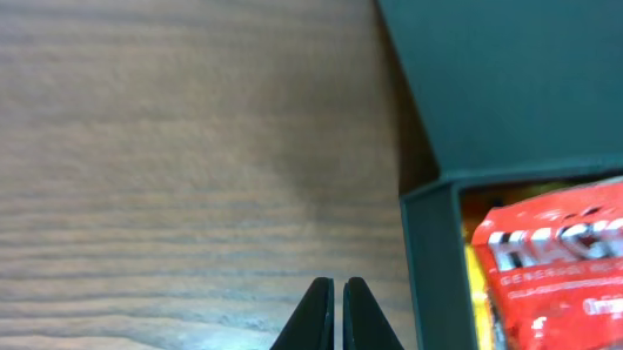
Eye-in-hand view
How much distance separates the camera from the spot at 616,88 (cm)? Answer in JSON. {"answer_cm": 19.5}
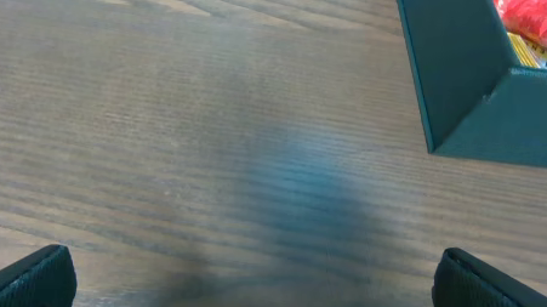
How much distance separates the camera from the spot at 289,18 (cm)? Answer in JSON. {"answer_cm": 29.7}
